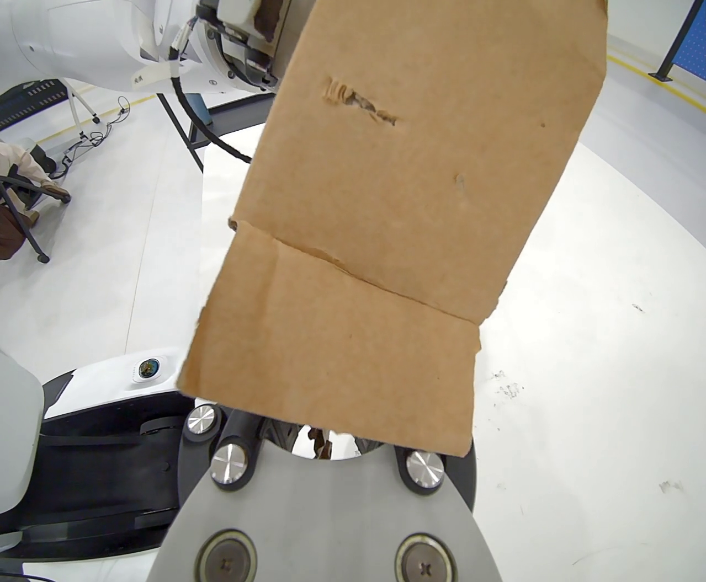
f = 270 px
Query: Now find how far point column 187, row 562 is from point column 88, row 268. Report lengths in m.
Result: 1.590 m
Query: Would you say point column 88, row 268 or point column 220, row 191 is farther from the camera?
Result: Point column 88, row 268
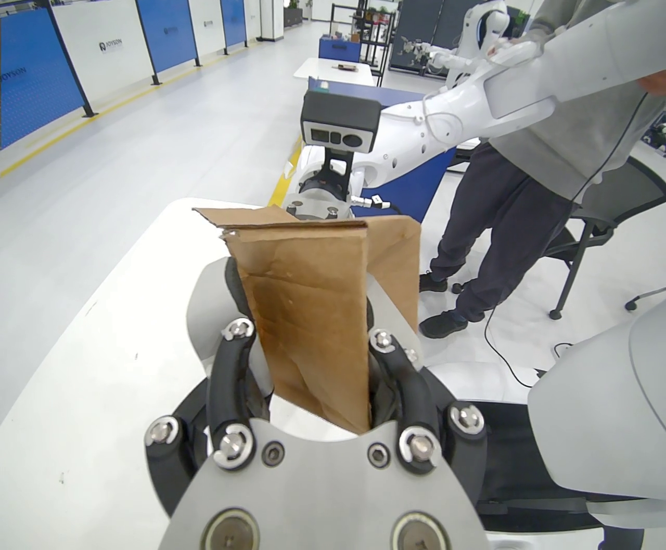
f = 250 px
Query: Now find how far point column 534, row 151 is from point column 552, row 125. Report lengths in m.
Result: 0.073 m
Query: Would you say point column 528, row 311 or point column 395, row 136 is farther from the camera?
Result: Point column 528, row 311
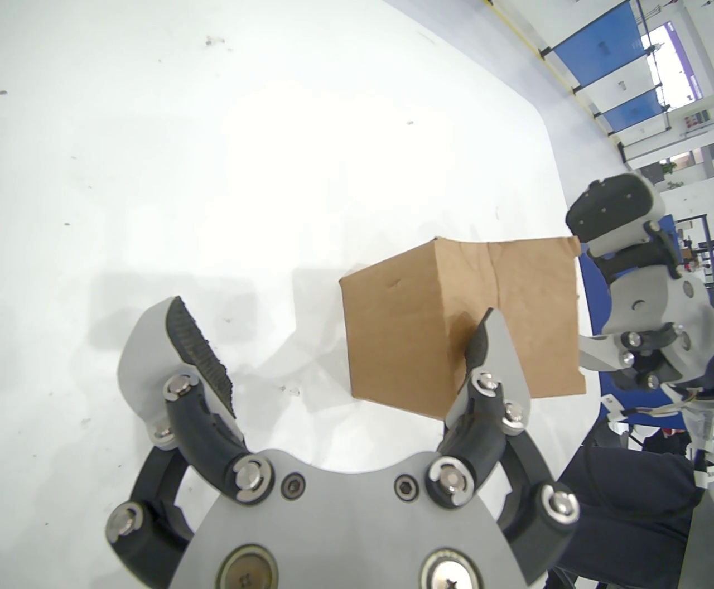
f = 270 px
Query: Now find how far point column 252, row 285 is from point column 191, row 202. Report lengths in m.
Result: 0.054 m
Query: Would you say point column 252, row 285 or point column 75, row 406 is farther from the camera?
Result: Point column 252, row 285
